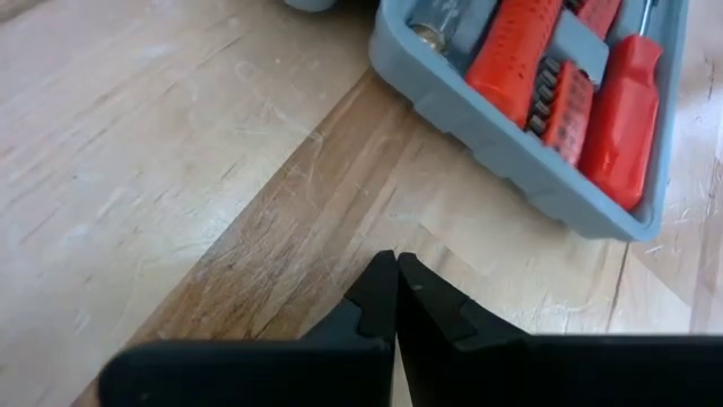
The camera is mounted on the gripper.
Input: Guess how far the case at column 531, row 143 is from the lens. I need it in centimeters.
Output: Close to 11.2 cm.
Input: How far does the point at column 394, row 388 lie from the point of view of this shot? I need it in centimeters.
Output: Estimated at 10.2 cm.
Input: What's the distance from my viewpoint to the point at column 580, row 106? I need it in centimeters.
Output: About 13.0 cm.
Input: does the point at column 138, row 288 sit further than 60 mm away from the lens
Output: Yes
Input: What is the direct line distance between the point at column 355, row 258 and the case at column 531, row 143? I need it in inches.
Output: About 2.5 in, straight-line.
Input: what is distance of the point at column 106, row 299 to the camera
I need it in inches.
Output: Somewhere near 3.2 in.
